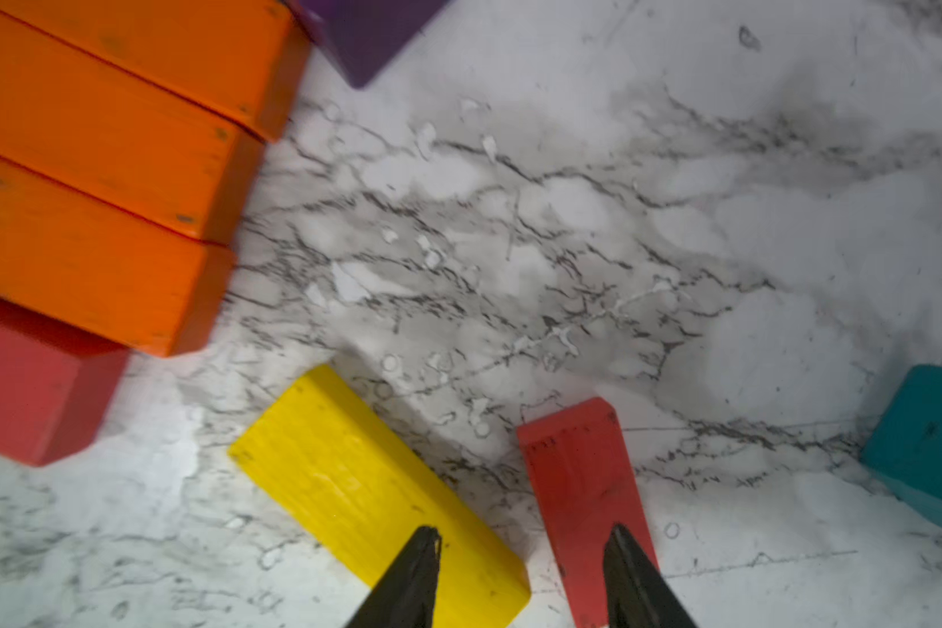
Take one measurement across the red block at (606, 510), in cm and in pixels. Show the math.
Real size ≈ 2.9 cm
Endpoints: (547, 529), (640, 500)
Size in the image = sqrt((640 - 547)^2 + (529 - 500)^2) = 97 px
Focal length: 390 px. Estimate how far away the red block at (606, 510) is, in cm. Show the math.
Depth = focal length * real size / size in the image = 390 * 2.9 / 97 = 11.7 cm
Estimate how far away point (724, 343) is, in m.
0.131
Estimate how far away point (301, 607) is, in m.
0.121
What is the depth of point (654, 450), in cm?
13.1
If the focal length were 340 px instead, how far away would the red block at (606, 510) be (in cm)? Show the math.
Depth = focal length * real size / size in the image = 340 * 2.9 / 97 = 10.2 cm
